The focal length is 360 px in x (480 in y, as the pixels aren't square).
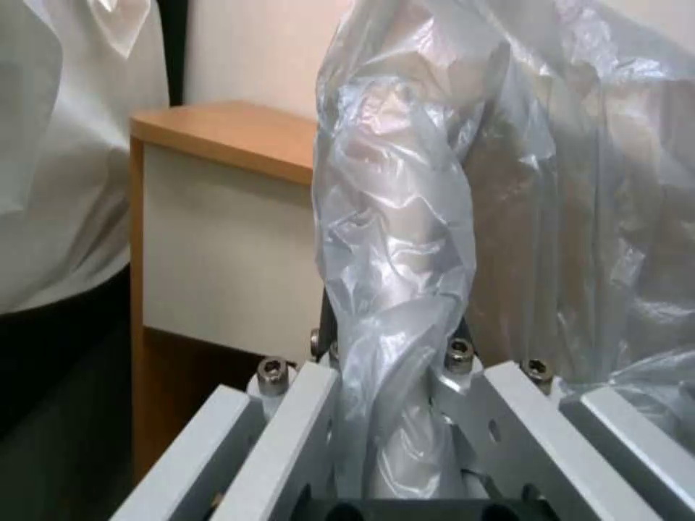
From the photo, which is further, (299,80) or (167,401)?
(299,80)

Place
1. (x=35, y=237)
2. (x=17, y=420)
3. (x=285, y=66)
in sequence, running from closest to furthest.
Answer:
(x=35, y=237) → (x=17, y=420) → (x=285, y=66)

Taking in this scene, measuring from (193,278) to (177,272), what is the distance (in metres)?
0.016

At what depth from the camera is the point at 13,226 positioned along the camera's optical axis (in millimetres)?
274

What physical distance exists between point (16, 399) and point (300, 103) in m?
0.486

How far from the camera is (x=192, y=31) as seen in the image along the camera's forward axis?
60.0 centimetres

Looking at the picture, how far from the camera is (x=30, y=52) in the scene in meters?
0.170

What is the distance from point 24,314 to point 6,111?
7.56 inches

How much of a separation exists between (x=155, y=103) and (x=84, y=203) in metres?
0.194

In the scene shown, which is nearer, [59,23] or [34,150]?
[34,150]

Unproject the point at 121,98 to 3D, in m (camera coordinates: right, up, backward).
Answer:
(-0.264, 0.142, -0.404)

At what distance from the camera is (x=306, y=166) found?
307 mm

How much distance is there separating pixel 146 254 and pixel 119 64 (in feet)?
0.589

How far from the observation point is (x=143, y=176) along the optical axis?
0.325 meters

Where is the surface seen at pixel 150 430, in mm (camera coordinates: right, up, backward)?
(-240, -152, -422)

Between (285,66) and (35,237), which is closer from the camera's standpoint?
(35,237)

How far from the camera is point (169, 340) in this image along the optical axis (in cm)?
43.6

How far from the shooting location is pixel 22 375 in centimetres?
33.7

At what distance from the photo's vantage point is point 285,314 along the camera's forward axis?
361 mm

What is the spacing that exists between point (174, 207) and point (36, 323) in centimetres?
15.4

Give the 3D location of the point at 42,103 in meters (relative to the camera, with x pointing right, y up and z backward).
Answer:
(-0.165, 0.064, -0.187)

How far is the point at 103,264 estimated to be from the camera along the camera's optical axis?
396mm

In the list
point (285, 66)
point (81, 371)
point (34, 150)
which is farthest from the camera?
point (285, 66)
